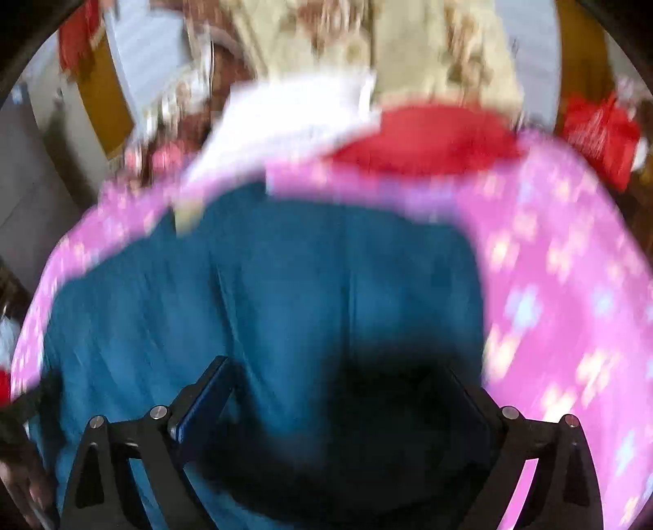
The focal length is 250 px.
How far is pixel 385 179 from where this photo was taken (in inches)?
12.66

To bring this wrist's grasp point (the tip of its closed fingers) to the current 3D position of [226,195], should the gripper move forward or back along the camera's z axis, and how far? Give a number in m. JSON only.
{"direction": "forward", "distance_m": 0.143}

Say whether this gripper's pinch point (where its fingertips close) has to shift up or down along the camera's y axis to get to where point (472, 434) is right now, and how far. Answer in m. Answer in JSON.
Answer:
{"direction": "down", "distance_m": 0.018}

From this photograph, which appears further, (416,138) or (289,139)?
(289,139)

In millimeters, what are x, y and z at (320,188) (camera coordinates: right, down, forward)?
(-12, -141, 331)

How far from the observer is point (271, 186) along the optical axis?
14.17 inches

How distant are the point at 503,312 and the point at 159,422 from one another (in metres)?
0.238

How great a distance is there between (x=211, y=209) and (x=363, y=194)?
190 mm

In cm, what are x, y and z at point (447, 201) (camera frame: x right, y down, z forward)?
(14.8, -11.1, 27.8)

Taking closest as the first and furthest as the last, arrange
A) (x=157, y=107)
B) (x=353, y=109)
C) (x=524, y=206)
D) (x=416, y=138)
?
(x=524, y=206), (x=416, y=138), (x=353, y=109), (x=157, y=107)

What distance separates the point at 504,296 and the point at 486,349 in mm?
59

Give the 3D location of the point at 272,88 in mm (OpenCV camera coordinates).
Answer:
(-143, -510, 474)

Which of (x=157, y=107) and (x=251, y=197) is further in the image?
(x=157, y=107)

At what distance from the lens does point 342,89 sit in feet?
1.467

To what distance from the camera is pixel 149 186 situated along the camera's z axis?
0.542m

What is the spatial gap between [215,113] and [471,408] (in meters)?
0.821

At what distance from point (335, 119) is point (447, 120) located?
0.202 meters

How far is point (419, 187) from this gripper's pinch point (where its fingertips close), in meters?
0.275

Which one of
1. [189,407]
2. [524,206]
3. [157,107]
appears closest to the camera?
[189,407]

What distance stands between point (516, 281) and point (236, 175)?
46.8 cm

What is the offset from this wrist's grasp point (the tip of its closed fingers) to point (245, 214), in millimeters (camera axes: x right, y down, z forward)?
(-89, -116, 118)

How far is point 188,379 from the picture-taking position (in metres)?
0.134

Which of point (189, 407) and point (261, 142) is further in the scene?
point (261, 142)

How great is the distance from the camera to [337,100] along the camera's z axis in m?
0.414

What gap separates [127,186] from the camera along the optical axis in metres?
0.601

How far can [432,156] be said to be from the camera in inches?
12.55

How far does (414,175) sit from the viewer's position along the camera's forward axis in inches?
12.25
